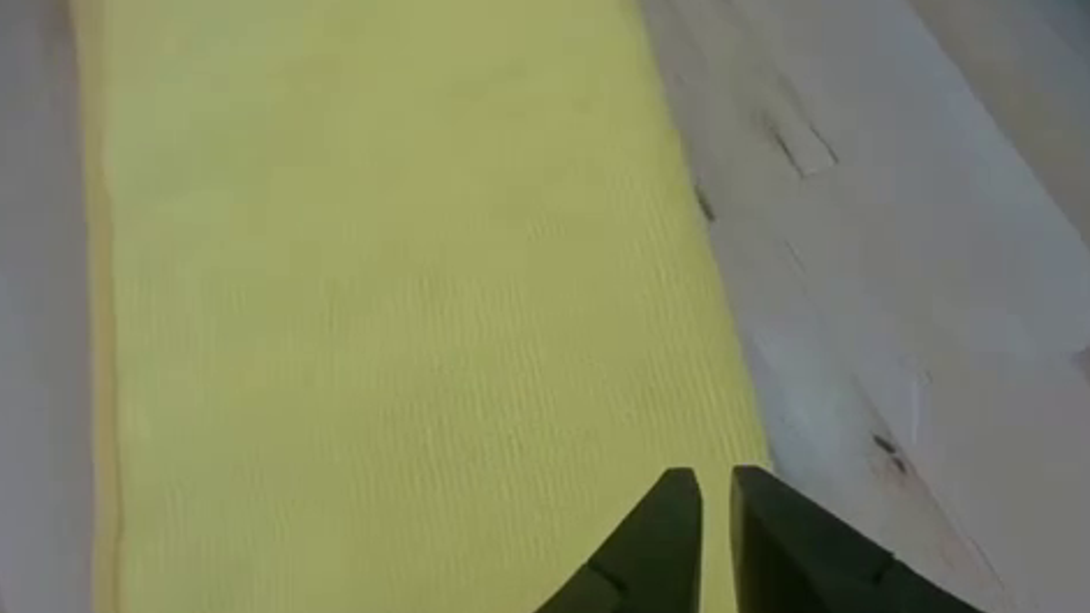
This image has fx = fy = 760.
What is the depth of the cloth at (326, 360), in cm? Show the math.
Real size ≈ 15.1 cm
Edges: (98, 362), (740, 357)
Size in the image = √((740 - 98)² + (362 - 357)²) = 642 px
Distance = focal length · real size / size in the image = 760 · 15.1 / 642 = 17.9 cm
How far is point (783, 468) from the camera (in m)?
0.170
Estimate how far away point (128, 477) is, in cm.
16.8
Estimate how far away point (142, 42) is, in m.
0.206
